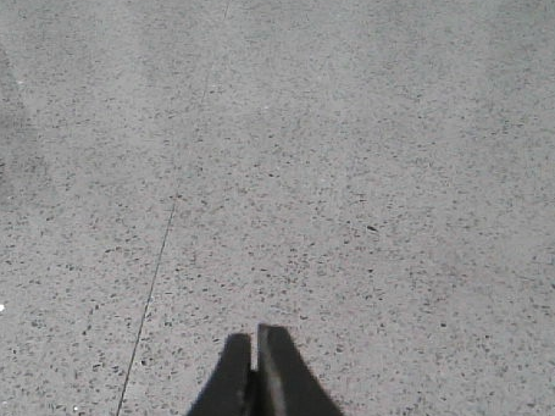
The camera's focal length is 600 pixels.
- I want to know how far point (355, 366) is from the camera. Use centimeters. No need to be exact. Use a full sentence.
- Relative to the camera, point (355, 366) sits at a depth of 29 centimeters.
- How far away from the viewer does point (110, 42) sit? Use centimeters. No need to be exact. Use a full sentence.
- Point (110, 42) appears at a camera distance of 54 centimeters.
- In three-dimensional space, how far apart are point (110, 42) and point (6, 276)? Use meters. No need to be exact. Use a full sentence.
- The direct distance between point (110, 42) and point (6, 276) works out to 0.28 meters.
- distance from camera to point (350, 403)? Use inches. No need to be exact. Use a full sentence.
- The range from the camera to point (350, 403) is 11 inches.
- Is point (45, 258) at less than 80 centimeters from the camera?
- Yes.
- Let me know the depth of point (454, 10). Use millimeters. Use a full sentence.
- The z-distance from the camera to point (454, 10) is 571 millimeters.
